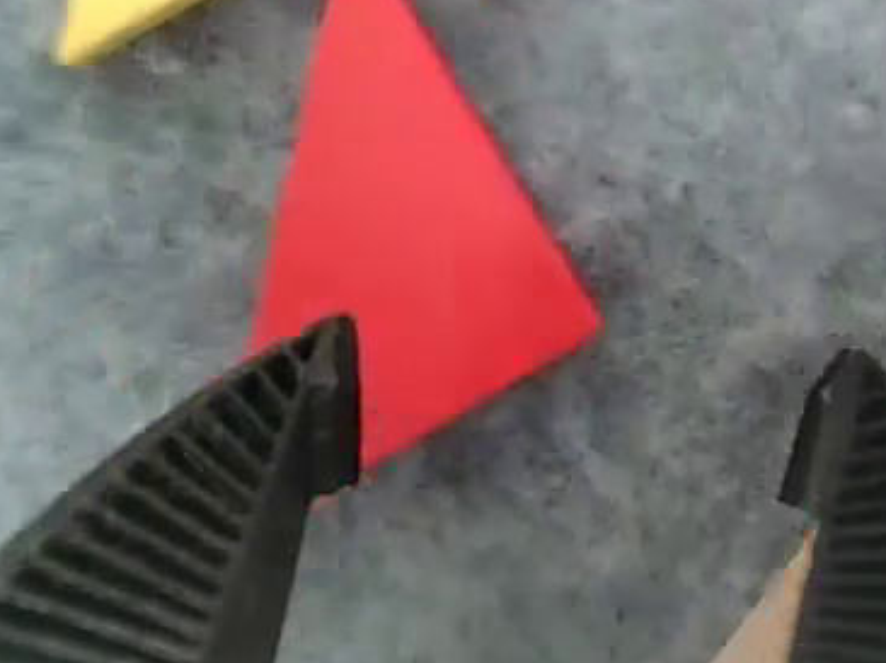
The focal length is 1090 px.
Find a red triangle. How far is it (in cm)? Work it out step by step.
Pixel: (420, 216)
Opposite edges: (266, 259), (483, 123)
Span in pixels = sqrt((483 - 266)^2 + (259 - 123)^2) = 256 px
Real span: about 4.1 cm
Depth = focal length * real span / span in pixels = 1090 * 4.1 / 256 = 17.5 cm
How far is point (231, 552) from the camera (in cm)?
9.2
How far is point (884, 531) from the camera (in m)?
0.099
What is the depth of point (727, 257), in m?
0.165
